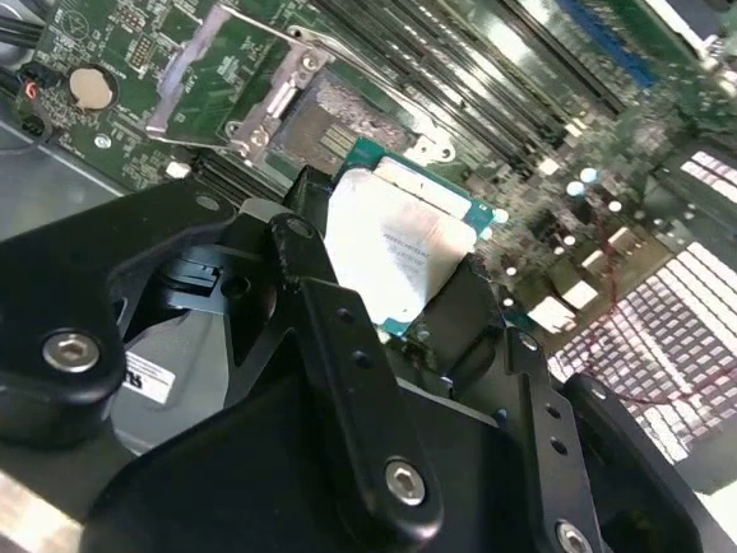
Does point (529, 391) lie beyond 21 cm of the camera? Reply YES or NO. -> NO
At which pixel can you see a socket, and how far away, in centimetres? Answer "missing" if you can't see it. -> (332, 131), 25.5 cm
Point (613, 454) and point (662, 375): which is further from the camera? -> point (662, 375)
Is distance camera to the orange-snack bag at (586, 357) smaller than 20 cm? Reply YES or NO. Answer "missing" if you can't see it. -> missing
From where this photo was taken, how far away is the cpu (centimetres)? Answer "missing" if you can't see it. -> 14.8
